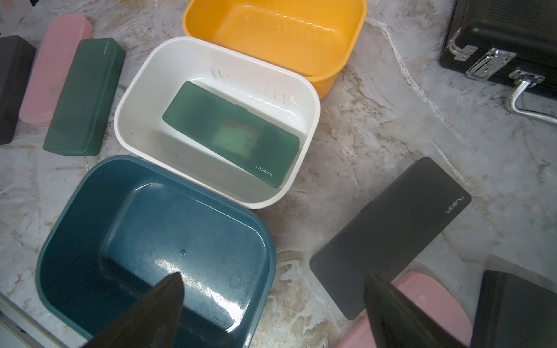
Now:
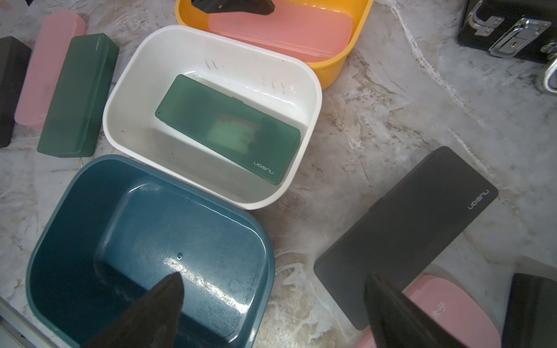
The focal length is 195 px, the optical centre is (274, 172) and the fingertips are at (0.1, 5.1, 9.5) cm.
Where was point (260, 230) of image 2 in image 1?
[264, 228]
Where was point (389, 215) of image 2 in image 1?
[378, 217]
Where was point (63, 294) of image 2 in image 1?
[71, 287]
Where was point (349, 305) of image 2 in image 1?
[341, 298]
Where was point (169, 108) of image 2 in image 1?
[176, 112]
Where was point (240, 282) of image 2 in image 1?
[241, 277]
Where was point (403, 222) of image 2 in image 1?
[390, 224]
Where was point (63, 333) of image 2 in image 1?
[74, 323]
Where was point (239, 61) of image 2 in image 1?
[244, 72]
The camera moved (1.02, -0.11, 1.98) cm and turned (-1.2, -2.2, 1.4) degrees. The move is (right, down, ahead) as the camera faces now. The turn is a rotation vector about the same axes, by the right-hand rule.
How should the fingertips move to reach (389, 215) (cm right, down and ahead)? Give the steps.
In image 1: (378, 217)
Lens distortion: small
Without the rotation = (378, 217) rotated by (1.2, 2.2, -1.4) degrees = (388, 211)
Parallax in y = 211 - 215 = -4 px, too small to triangulate
Depth by eye ≈ 20.8 cm
Right of the camera ≈ 12.3 cm
Down from the camera ≈ 4.3 cm
From the fingertips = (right, down, depth) - fingertips = (12.3, 4.3, 20.8) - (0.1, 5.1, 9.5) = (12.2, -0.8, 11.3) cm
Between the fingers? no
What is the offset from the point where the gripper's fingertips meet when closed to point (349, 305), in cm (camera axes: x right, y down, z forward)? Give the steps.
In image 1: (341, 298)
Lens distortion: small
Without the rotation = (341, 298) rotated by (1.2, 2.2, -1.4) degrees = (352, 292)
Parallax in y = 292 - 305 = -13 px
Pixels from centre = 292 - 172 = 120 px
Depth = (focal length * move down - pixels from centre * move ahead) / parallax = (195 * (-0.11) - 120 * 1.98) / (-13) = (-21.45 - 237.6) / (-13) = -259.05 / (-13) = 19.9 cm
Right of the camera ≈ 7.7 cm
Down from the camera ≈ 12.7 cm
From the fingertips = (right, down, depth) - fingertips = (7.7, 12.7, 19.9) - (0.1, 5.1, 9.5) = (7.6, 7.6, 10.4) cm
Between the fingers? no
